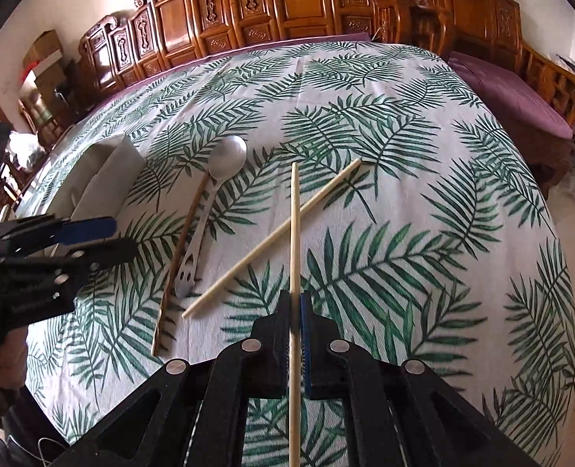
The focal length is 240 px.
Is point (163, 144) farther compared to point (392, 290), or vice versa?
point (163, 144)

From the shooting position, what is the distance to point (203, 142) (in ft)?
0.891

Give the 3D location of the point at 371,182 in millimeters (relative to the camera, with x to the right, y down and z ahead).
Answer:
(71, -43, 193)

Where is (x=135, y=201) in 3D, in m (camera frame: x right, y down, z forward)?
(-0.178, -0.038, 0.241)

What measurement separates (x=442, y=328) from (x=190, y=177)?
0.263 metres

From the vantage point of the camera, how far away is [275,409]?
0.117 m

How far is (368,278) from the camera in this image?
152 millimetres

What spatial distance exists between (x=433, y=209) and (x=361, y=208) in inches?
2.42

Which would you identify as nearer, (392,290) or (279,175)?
(392,290)

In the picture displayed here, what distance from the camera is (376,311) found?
0.139 m

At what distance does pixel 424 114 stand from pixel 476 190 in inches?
5.07

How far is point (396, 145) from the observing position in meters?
0.213

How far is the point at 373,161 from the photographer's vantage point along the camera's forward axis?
206 mm

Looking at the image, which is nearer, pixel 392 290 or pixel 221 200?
pixel 392 290

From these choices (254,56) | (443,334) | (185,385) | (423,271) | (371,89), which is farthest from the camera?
(254,56)

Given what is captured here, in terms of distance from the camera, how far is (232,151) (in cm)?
22.6

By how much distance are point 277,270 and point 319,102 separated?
0.746 feet

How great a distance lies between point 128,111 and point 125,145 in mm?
359

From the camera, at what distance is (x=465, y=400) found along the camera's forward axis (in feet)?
0.146

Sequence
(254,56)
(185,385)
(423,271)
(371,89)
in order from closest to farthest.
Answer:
(185,385) → (423,271) → (371,89) → (254,56)

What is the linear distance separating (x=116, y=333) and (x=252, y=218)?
0.525 ft

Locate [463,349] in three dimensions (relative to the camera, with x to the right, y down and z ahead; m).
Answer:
(0.113, 0.074, 0.112)

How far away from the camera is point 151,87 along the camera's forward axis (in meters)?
0.517
